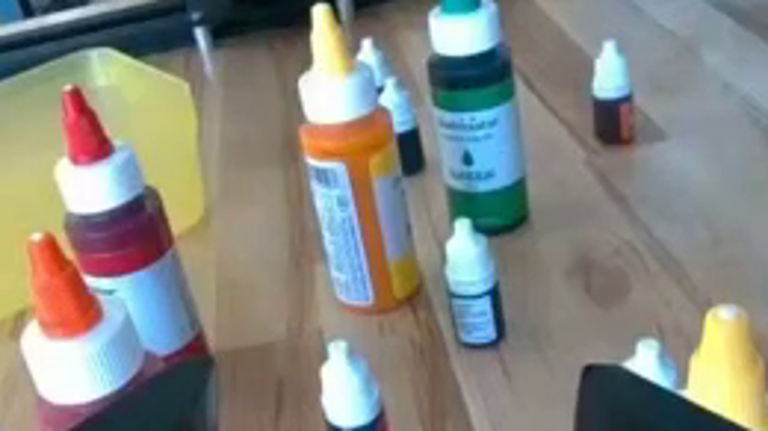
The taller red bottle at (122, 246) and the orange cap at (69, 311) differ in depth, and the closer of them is the orange cap.
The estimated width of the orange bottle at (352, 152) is 3.4 centimetres.
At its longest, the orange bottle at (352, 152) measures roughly 12.0 centimetres.
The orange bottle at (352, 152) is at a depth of 34.8 centimetres.
